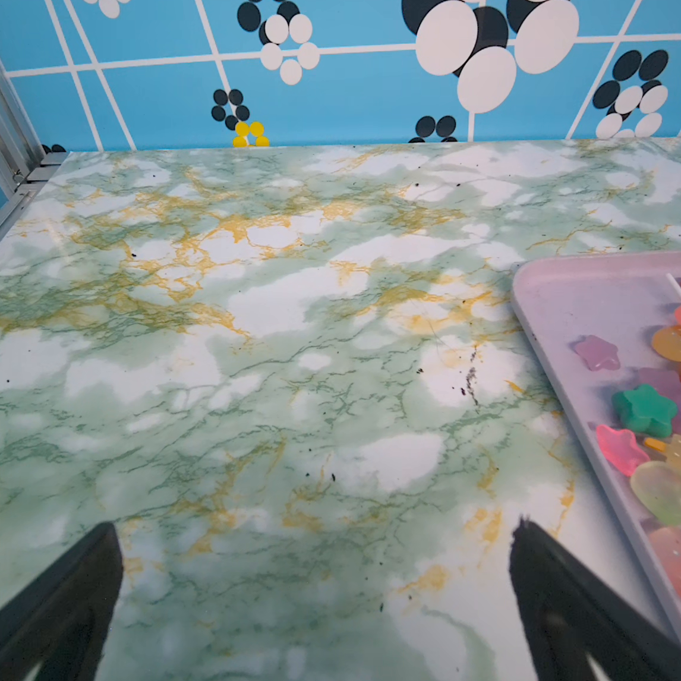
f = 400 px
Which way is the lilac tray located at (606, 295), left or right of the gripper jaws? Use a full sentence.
In this image, the lilac tray located at (606, 295) sits on the gripper's right.
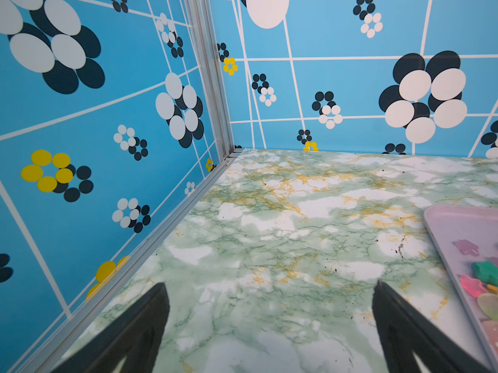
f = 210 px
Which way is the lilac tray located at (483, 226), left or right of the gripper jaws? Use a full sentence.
In this image, the lilac tray located at (483, 226) sits on the gripper's right.
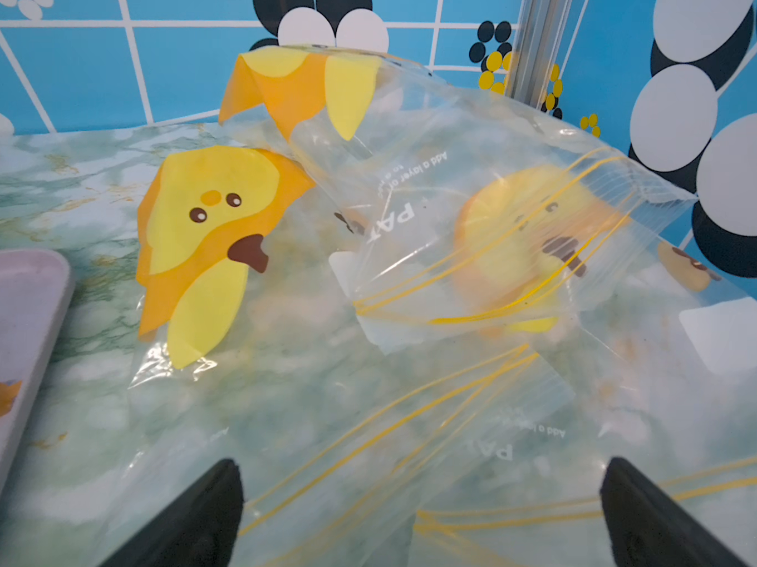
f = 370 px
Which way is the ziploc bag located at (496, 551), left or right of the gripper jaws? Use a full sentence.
In this image, the ziploc bag located at (496, 551) sits on the gripper's right.
